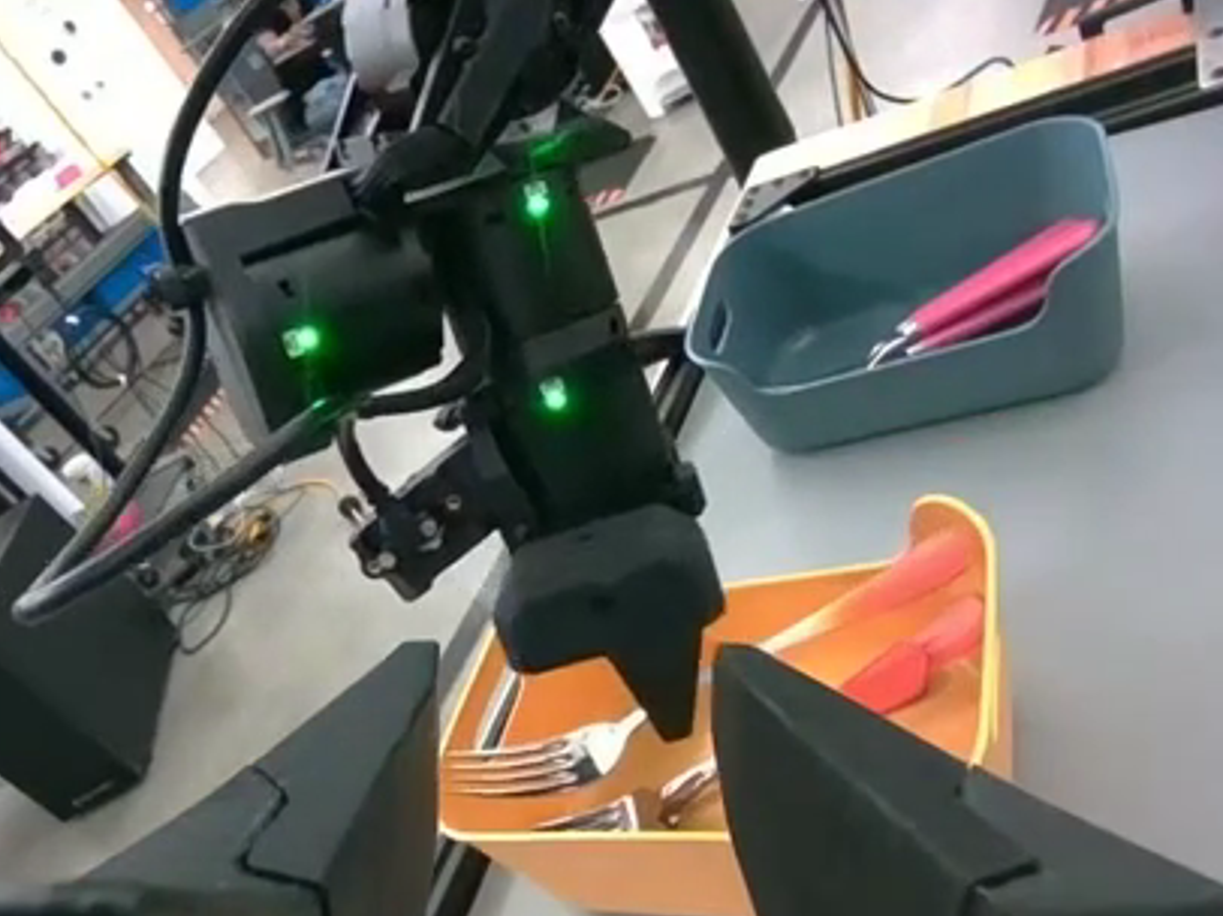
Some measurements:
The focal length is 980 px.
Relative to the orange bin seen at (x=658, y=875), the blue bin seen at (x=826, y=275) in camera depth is farther.
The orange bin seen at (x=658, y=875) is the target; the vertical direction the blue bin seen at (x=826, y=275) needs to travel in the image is down.
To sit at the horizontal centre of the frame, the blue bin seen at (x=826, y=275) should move left.
